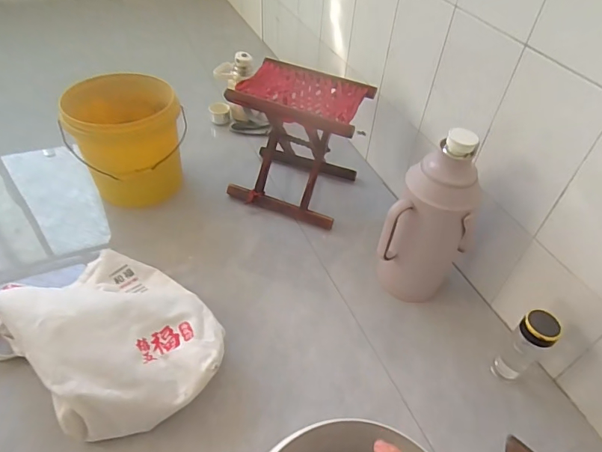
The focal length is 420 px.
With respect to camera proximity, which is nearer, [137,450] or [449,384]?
[137,450]

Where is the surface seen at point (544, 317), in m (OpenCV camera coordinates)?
(0.446, 0.168, 0.748)

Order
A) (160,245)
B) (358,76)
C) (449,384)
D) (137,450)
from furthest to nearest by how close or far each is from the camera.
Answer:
(358,76) → (160,245) → (449,384) → (137,450)

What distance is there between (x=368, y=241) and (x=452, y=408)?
1.431ft

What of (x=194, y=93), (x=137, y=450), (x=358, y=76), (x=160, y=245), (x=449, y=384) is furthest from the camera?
(x=194, y=93)

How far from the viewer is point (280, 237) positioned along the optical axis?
111.2cm

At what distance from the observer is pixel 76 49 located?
1762 mm

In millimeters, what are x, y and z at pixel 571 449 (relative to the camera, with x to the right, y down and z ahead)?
(507, 418, 763)

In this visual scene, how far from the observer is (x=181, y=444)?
73.4cm

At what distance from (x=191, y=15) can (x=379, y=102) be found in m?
1.378

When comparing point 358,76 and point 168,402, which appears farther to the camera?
point 358,76

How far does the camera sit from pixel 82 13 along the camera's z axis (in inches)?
80.40

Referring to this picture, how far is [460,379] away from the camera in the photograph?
2.773 feet

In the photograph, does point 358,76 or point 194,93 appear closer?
point 358,76

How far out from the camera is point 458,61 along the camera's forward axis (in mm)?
886

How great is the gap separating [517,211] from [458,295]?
0.898ft

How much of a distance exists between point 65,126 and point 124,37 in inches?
45.91

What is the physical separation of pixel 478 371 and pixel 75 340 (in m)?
0.776

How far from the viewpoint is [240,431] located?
761mm

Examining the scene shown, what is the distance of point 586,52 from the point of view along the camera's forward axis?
63.7cm

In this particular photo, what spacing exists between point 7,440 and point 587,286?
1.034 metres

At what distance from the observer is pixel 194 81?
1636mm

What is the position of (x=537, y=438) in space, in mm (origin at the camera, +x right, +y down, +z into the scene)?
(450, 404, 778)
